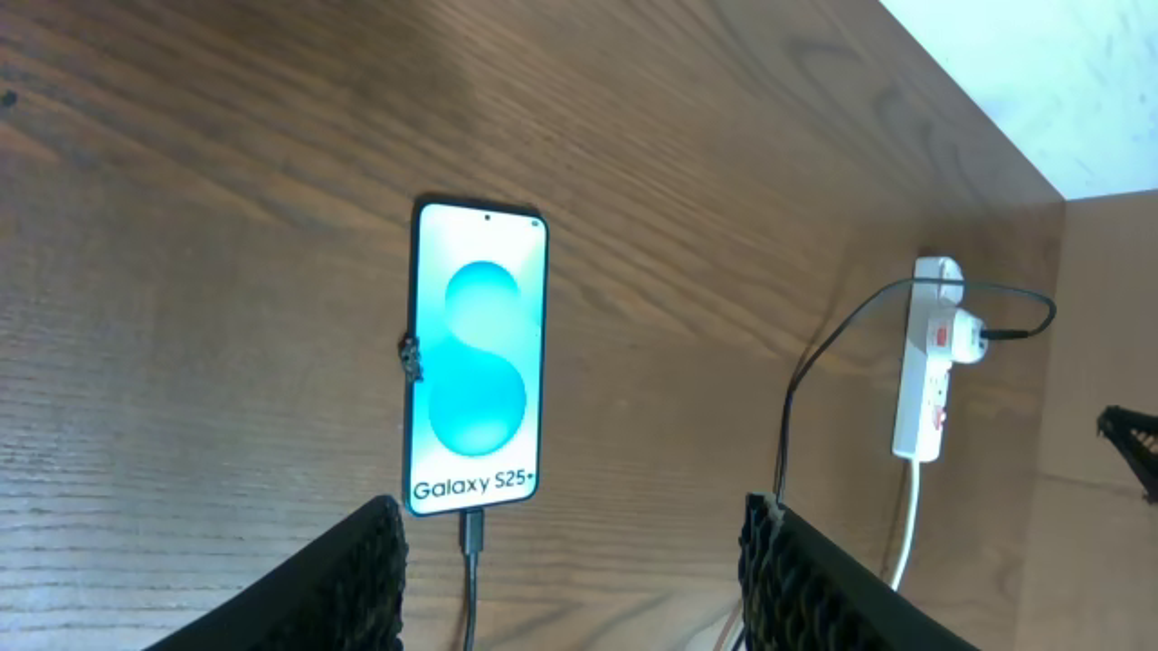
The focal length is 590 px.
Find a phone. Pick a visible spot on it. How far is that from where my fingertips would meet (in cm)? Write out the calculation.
Where the fingertips would meet: pixel (577, 534), depth: about 9.5 cm
Phone: pixel (473, 445), depth: about 30.5 cm
Forward = object depth - fingertip depth = 30.5 - 9.5 = 21.0 cm
Right of the fingertips: about -5.6 cm
Down from the fingertips: about 2.8 cm
Total distance = sqrt(forward^2 + right^2 + down^2) = sqrt(21.0^2 + (-5.6)^2 + 2.8^2) = 21.9 cm
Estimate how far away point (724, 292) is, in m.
0.43
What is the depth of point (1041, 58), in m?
0.59
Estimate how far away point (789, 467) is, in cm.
48.5
